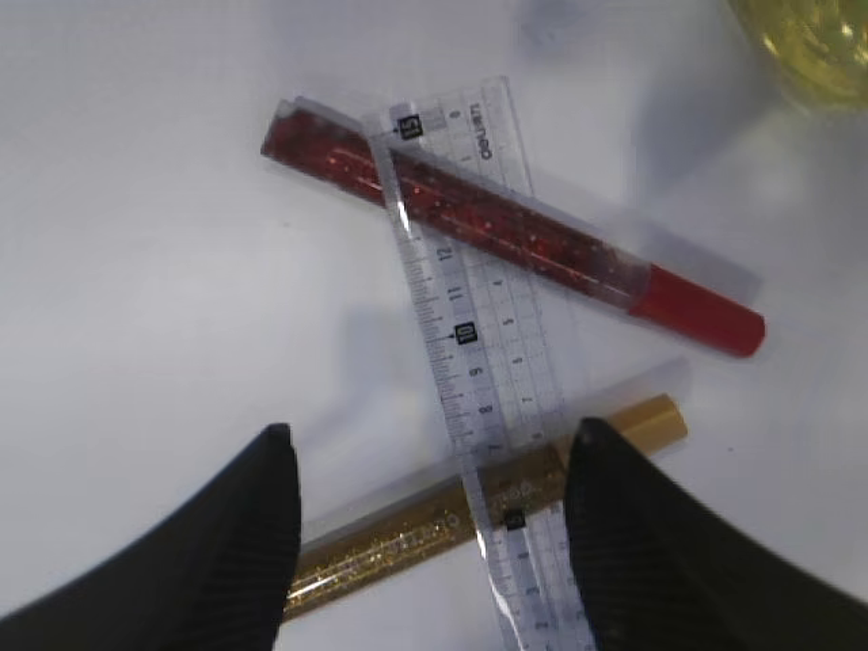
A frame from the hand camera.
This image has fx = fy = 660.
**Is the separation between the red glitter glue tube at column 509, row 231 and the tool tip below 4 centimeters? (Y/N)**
N

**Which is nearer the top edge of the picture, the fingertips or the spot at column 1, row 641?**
the fingertips

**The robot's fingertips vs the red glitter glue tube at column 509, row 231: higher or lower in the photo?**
lower

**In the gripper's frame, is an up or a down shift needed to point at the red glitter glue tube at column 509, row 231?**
up

